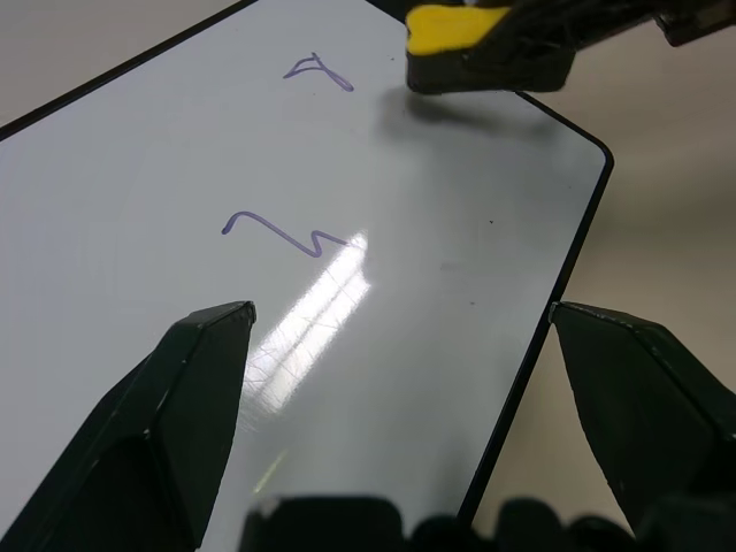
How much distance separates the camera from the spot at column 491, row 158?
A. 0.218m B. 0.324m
A.
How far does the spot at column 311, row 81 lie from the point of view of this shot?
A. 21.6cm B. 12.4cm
A.
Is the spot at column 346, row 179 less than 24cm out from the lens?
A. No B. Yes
B.
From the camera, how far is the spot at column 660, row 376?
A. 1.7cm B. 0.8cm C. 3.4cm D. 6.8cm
D.
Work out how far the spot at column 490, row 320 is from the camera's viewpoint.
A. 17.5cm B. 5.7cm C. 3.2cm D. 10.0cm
A.
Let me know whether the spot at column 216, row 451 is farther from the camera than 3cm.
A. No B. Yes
B.
